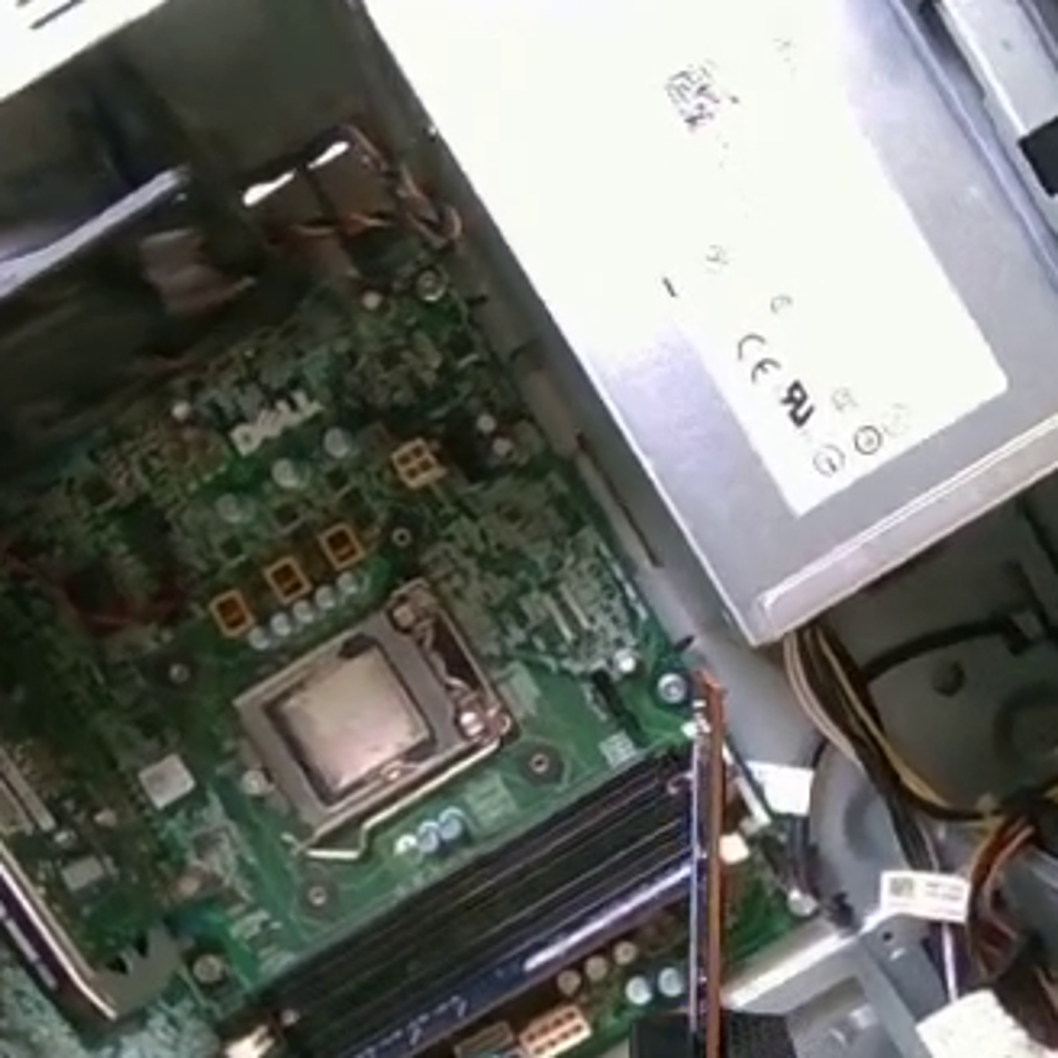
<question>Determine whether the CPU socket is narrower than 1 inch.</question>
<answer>no</answer>
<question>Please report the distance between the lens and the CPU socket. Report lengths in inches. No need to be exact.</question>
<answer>14 inches</answer>
